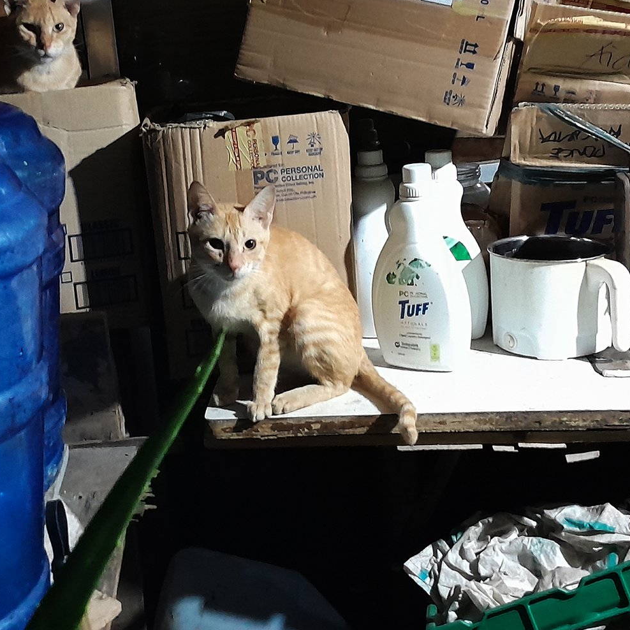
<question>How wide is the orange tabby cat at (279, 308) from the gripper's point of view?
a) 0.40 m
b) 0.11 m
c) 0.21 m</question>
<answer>c</answer>
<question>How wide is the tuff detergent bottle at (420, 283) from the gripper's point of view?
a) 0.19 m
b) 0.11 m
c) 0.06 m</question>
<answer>b</answer>
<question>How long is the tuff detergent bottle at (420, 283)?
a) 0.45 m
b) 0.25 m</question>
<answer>b</answer>
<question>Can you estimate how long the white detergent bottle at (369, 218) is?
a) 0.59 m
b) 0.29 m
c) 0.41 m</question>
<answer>b</answer>
